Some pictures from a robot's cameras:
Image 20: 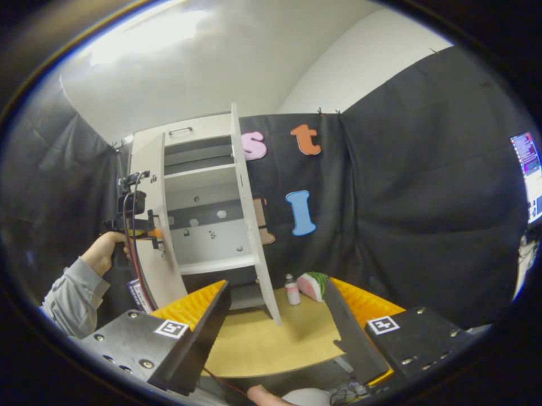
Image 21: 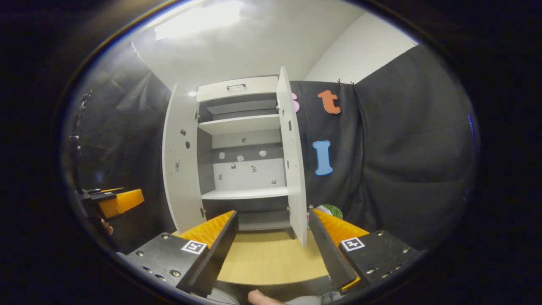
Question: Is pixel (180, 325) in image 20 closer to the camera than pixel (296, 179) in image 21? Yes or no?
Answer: Yes.

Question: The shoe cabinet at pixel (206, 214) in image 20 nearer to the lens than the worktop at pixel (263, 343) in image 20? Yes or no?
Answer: No.

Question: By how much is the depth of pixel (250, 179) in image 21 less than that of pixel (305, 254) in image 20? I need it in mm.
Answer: 148 millimeters.

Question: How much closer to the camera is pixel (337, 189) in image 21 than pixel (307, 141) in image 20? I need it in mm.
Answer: 168 millimeters.

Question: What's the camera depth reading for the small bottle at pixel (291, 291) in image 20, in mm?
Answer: About 845 millimeters.

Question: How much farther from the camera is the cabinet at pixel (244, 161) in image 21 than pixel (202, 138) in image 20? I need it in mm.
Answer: 246 millimeters.

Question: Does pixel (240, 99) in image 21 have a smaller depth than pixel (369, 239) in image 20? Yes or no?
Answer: Yes.

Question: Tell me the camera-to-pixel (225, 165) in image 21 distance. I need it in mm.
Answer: About 973 millimeters.

